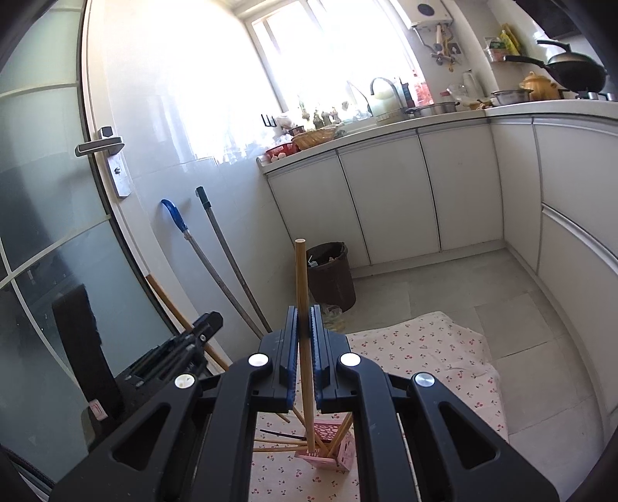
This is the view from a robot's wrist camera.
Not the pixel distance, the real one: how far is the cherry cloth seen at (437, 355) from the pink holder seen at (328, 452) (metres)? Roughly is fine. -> 0.32
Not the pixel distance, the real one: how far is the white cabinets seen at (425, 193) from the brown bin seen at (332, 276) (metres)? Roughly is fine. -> 0.61
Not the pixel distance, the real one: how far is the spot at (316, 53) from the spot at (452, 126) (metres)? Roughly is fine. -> 1.22
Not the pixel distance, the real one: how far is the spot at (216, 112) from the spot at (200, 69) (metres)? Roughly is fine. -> 0.27
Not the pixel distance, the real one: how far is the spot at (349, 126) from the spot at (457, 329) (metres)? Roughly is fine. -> 1.40
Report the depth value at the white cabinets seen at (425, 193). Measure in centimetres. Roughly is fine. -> 102
